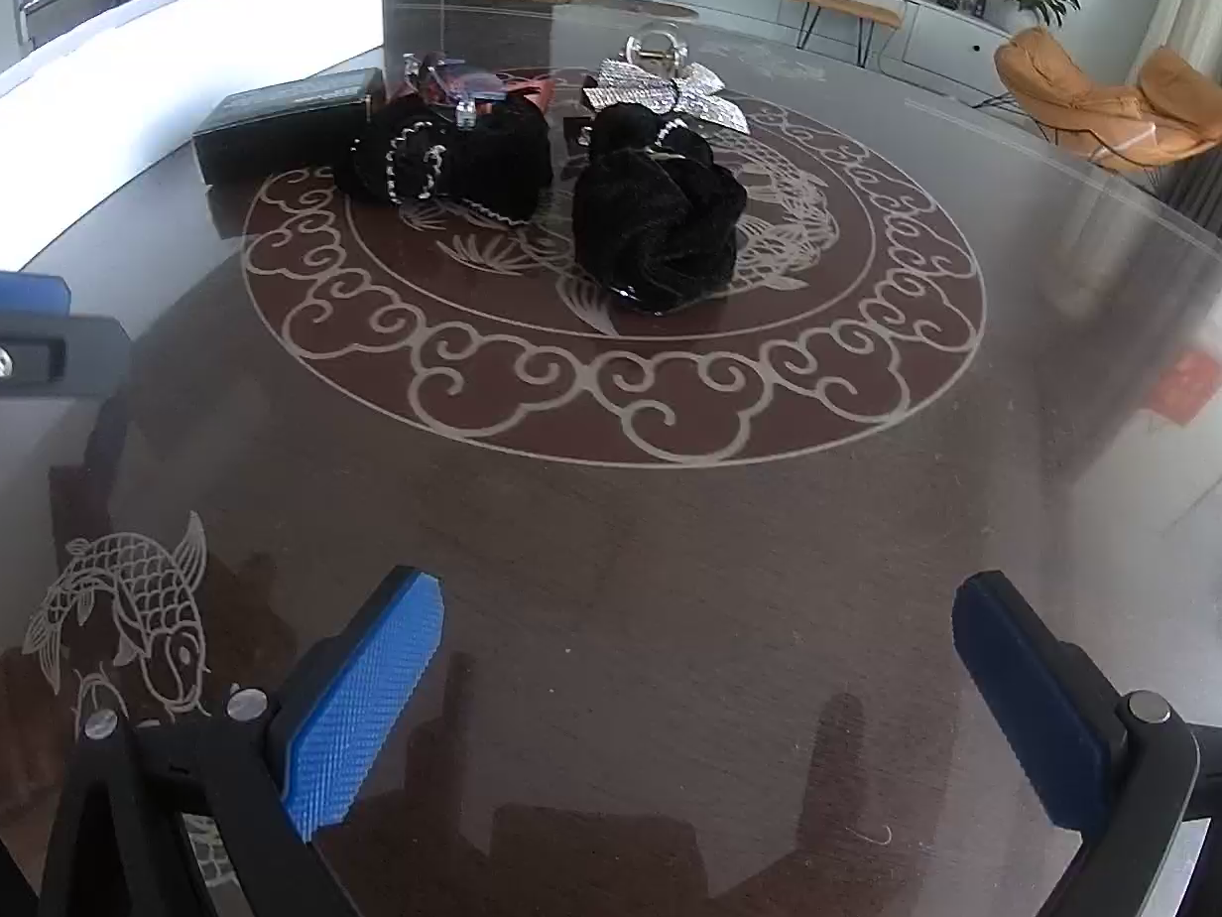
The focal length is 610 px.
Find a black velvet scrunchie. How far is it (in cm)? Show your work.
Location: (658, 210)
Opposite edges: (575, 190), (735, 232)
Span in pixels = √((735 − 575)² + (232 − 190)²) = 165 px
Physical span ≈ 6.1 cm
Distance from the camera = focal length × physical span / span in pixels = 610 × 6.1 / 165 = 22.6 cm
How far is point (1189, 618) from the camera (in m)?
0.157
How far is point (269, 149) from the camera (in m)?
0.255
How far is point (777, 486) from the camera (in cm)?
17.8
